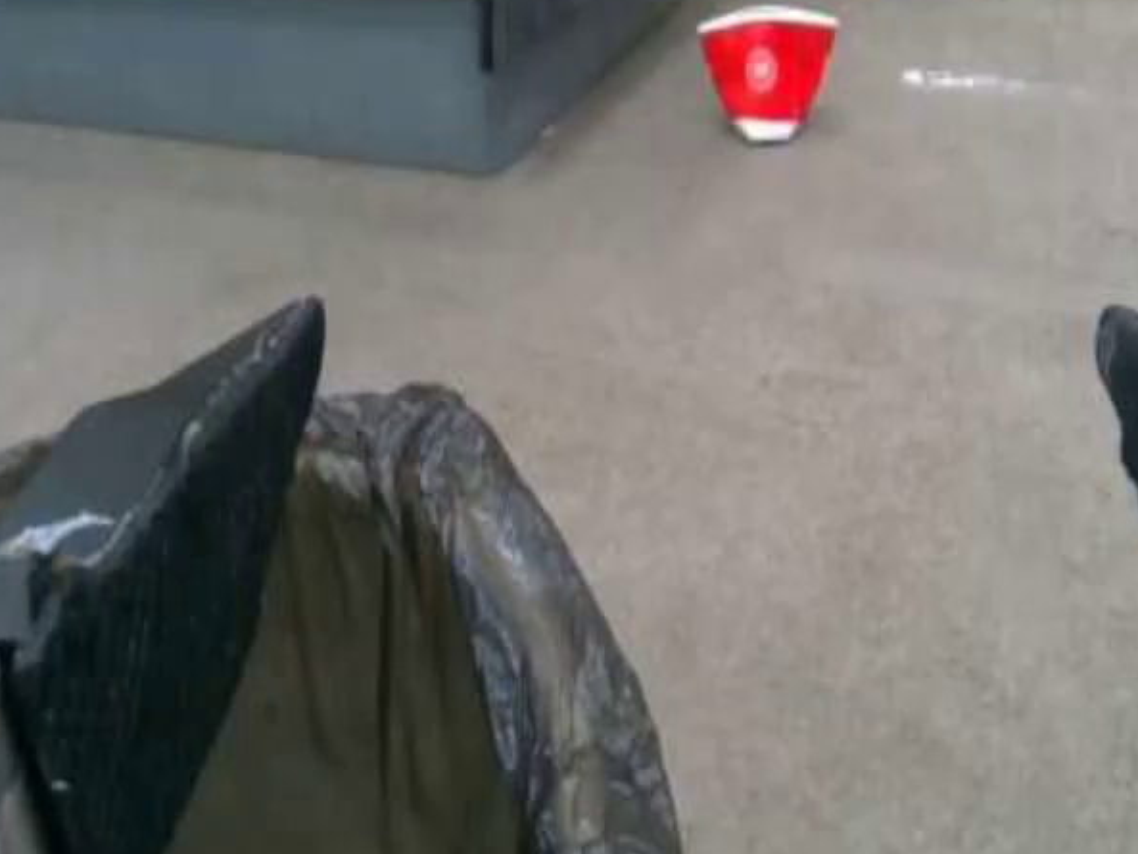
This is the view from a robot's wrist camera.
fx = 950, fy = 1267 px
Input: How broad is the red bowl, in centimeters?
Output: roughly 12.2 cm
